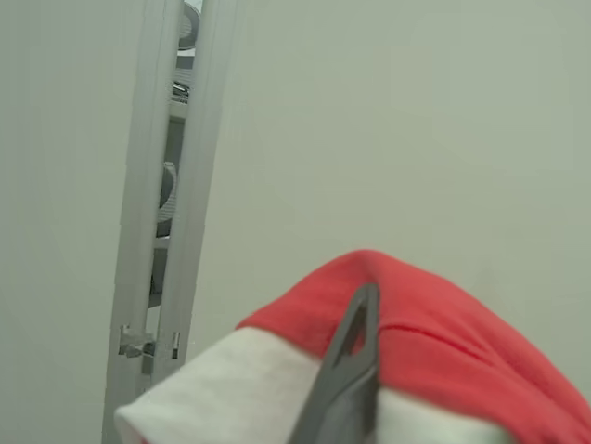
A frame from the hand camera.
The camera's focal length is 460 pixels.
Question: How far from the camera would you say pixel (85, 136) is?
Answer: roughly 520 mm

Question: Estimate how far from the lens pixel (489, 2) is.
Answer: roughly 581 mm

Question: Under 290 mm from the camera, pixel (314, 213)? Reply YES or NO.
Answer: NO

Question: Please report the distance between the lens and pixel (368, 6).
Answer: roughly 551 mm

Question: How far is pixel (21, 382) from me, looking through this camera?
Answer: roughly 534 mm

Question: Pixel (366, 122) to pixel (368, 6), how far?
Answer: roughly 132 mm

